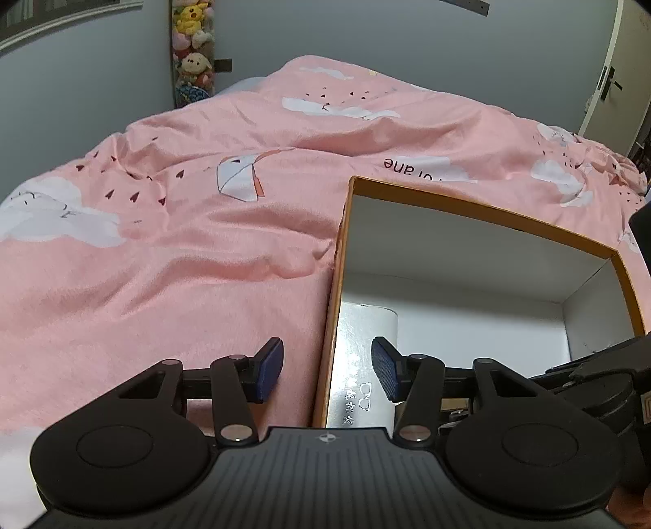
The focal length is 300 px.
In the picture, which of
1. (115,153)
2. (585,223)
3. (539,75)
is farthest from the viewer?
(539,75)

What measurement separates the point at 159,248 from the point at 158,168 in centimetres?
19.8

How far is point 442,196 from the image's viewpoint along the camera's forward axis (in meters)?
0.212

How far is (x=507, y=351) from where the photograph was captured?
26.2cm

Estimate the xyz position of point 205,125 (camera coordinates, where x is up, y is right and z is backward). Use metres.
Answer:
(0.215, -0.179, -0.386)

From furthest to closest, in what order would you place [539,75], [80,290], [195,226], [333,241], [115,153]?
[539,75]
[115,153]
[333,241]
[195,226]
[80,290]

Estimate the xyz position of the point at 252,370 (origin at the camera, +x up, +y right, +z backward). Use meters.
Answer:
(-0.038, -0.028, -0.109)

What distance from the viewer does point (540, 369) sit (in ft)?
0.825

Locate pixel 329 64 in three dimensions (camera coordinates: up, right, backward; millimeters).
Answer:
(664, 8, -818)

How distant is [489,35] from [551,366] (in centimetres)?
187.4

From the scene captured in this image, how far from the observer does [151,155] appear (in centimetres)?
33.8

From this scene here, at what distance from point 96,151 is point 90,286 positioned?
31.3cm

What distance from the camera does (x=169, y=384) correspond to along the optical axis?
0.076 meters

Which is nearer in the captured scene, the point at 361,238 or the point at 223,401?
the point at 223,401

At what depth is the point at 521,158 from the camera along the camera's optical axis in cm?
46.3

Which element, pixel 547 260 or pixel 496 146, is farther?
pixel 496 146

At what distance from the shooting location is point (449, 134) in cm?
45.2

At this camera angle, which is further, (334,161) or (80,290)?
(334,161)

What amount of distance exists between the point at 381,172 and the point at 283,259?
0.690ft

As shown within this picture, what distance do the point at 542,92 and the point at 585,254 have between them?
1.913m

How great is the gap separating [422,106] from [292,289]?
1.557 ft

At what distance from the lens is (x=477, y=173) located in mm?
435

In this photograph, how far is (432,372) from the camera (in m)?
0.095
